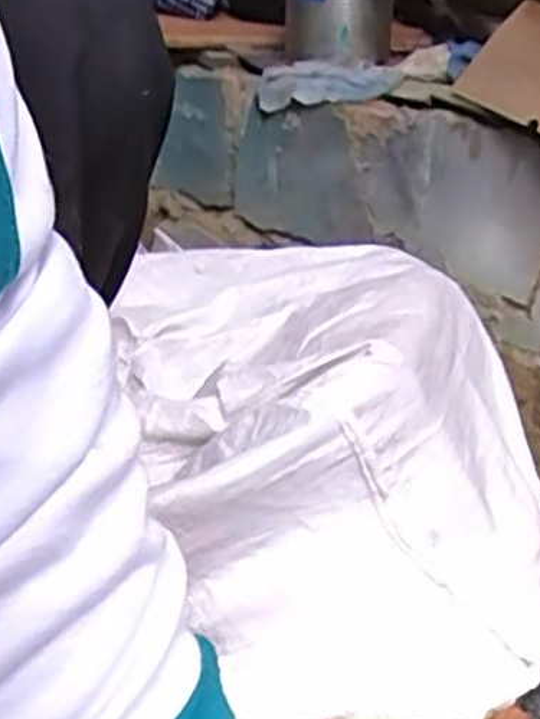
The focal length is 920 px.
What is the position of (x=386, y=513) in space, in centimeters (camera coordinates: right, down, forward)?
(9.9, 13.1, 78.4)

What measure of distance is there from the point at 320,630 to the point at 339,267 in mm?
436

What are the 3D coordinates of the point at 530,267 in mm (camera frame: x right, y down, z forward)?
(283, -100, 994)

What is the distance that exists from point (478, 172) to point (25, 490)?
0.911 metres

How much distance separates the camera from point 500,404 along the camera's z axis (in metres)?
0.954

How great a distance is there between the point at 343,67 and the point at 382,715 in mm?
838

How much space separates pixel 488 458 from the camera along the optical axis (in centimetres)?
87.0

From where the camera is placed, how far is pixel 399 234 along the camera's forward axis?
1133 millimetres

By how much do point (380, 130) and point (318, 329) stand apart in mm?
331

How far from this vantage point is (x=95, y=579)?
205 mm

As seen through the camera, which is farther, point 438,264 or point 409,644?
point 438,264

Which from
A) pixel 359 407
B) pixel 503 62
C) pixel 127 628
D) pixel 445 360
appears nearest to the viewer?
pixel 127 628

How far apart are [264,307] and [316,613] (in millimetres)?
396

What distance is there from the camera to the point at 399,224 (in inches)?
44.59

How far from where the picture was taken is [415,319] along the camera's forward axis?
86.1 centimetres

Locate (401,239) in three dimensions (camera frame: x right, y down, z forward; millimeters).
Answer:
(158, -144, 1104)

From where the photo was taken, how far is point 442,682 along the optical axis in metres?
0.737

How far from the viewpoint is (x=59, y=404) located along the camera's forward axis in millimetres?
199

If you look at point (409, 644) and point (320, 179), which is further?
point (320, 179)

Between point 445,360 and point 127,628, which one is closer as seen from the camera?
point 127,628

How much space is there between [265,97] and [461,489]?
0.655 meters

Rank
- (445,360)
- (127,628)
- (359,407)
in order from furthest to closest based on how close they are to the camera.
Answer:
(445,360), (359,407), (127,628)

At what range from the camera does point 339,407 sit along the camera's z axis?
72.8cm
